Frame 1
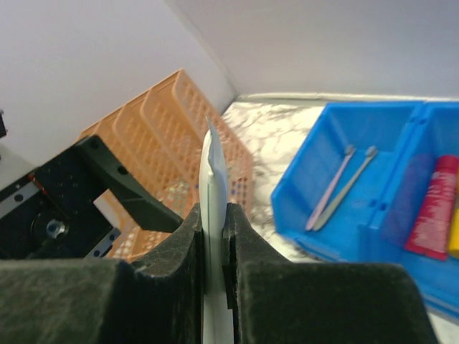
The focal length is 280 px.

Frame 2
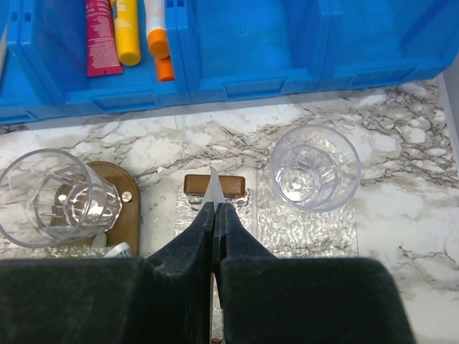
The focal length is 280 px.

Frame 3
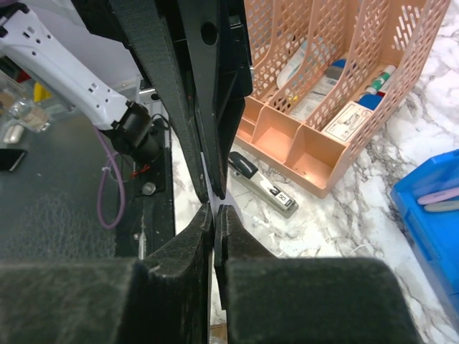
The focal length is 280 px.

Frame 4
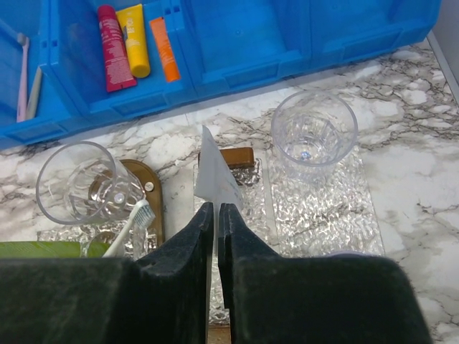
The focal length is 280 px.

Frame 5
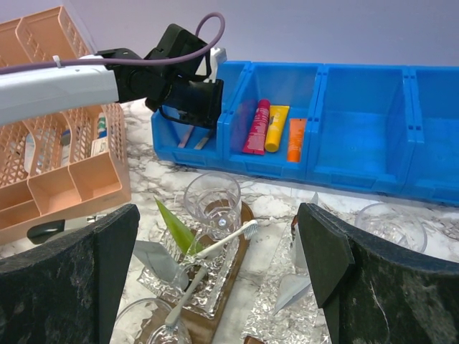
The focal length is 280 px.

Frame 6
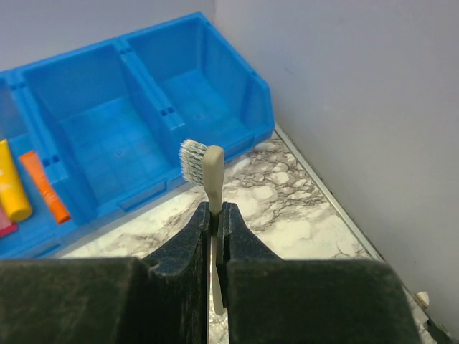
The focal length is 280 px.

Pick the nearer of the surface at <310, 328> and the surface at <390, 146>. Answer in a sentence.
The surface at <310, 328> is nearer the lens.

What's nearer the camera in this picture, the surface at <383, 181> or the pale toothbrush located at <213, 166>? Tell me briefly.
Closer: the pale toothbrush located at <213, 166>

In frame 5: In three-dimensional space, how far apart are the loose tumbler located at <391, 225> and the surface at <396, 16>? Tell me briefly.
Just about 16.9 inches.

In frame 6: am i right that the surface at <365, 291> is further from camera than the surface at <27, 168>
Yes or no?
no

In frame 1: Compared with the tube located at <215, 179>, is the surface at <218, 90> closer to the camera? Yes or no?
no

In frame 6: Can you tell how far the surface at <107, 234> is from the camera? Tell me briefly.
Roughly 15.8 inches from the viewpoint.

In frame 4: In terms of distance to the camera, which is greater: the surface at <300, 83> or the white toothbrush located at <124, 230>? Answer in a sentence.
I'd go with the surface at <300, 83>.

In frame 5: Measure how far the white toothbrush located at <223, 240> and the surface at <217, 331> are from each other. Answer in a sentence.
I'd say 5.8 inches.

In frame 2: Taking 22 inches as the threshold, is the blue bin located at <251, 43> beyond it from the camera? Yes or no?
no

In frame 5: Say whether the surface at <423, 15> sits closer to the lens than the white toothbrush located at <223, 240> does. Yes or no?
no

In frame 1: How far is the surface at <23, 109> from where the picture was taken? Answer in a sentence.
That's 24.5 inches.

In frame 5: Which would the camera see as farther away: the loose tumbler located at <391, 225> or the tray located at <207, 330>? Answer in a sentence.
It would be the loose tumbler.

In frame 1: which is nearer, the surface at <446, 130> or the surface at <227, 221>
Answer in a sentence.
The surface at <227, 221> is closest.

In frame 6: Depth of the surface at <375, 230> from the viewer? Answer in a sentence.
It's about 18.0 inches away.

